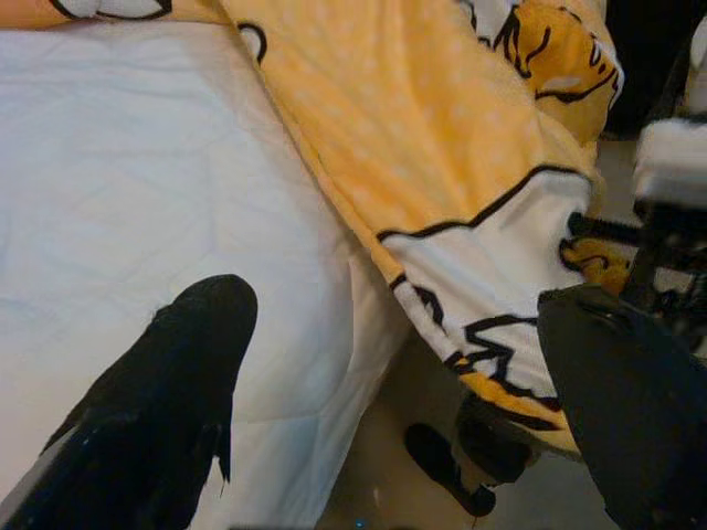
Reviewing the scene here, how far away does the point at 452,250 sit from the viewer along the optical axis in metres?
0.255

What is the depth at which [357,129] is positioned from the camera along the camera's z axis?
0.301 m

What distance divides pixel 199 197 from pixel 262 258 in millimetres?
60

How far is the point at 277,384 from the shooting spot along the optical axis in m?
0.269

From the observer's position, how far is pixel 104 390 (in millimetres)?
63

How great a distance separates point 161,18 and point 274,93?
14.7 centimetres

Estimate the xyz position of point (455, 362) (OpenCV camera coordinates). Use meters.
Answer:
(0.051, 0.049, 0.231)

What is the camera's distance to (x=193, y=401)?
0.229 ft

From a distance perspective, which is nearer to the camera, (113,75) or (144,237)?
(144,237)

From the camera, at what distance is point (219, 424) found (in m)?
0.079

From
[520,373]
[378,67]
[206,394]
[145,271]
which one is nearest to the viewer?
[206,394]

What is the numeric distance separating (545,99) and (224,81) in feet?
1.006

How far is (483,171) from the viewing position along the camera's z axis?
0.280 meters

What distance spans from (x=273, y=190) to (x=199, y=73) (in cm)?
12.4

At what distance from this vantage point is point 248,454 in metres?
0.252

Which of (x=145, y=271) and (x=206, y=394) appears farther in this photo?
(x=145, y=271)

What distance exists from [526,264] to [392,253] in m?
0.076

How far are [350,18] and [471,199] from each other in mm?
180

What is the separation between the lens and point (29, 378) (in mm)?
229

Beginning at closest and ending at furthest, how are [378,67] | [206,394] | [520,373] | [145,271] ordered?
[206,394]
[520,373]
[145,271]
[378,67]

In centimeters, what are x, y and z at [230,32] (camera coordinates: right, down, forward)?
(-10.3, -19.2, 36.9)

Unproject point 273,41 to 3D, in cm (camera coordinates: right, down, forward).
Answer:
(-6.0, -16.3, 32.4)
